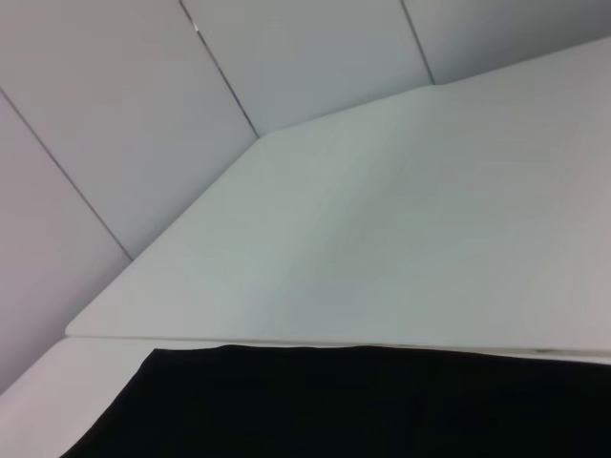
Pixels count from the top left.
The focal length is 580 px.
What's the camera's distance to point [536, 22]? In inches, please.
approximately 34.9 inches
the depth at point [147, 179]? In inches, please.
approximately 41.2 inches
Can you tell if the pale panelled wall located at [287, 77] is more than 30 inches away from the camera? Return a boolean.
true
